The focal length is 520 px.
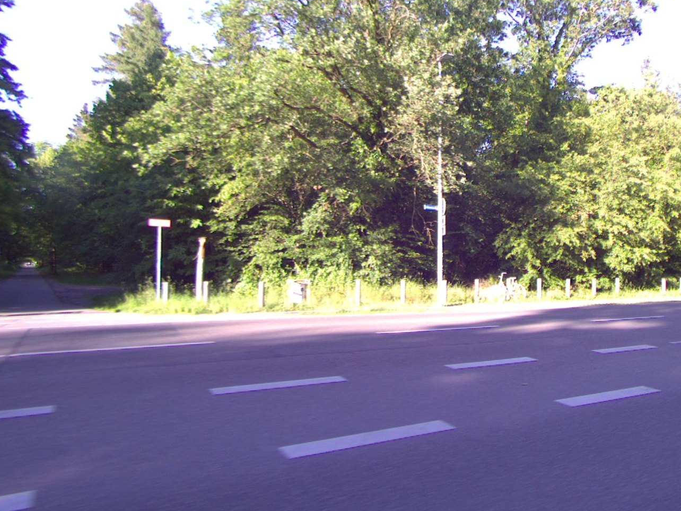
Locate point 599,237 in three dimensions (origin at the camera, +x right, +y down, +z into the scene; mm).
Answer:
(12000, -799, 22988)

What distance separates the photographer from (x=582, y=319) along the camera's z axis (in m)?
11.4

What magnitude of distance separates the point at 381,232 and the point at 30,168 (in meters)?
13.2

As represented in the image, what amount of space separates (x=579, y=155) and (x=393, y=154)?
9.11 meters

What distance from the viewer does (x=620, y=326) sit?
34.3 feet

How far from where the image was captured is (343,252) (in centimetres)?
2131

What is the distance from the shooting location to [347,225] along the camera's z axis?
21332mm

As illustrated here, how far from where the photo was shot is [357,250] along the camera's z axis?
22.0 metres

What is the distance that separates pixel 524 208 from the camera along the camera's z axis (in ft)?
79.2

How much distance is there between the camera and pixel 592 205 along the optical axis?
73.6ft

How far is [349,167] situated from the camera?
1789 cm

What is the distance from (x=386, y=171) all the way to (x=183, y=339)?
599 inches

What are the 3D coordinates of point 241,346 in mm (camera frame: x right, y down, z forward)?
(-1450, 1304, 8046)

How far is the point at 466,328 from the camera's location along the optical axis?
9.95 metres

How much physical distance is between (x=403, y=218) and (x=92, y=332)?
1787 cm

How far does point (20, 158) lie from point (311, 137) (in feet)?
33.8

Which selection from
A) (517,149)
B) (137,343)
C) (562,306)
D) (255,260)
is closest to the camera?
(137,343)

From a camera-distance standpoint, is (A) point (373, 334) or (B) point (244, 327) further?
(B) point (244, 327)

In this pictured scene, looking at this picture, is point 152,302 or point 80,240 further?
point 80,240

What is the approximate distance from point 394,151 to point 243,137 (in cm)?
709

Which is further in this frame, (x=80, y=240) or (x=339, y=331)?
(x=80, y=240)

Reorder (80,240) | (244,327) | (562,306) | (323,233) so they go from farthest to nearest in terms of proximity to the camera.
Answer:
(80,240)
(323,233)
(562,306)
(244,327)

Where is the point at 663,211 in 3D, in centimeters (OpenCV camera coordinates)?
(1632, -215, 2465)
